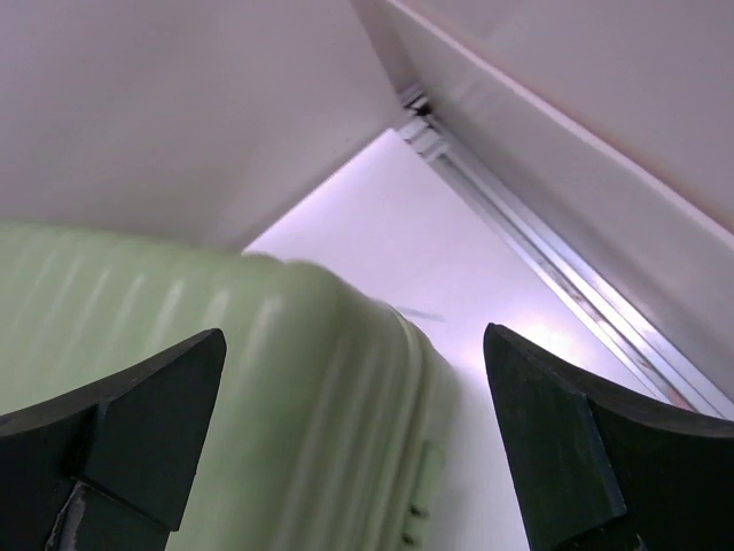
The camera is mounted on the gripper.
[INFO] left or right the metal rail located at <551, 258>: right
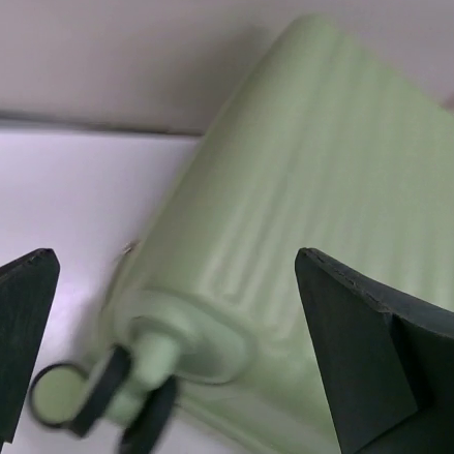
[INFO] left or right the caster located at <60, 392>: left
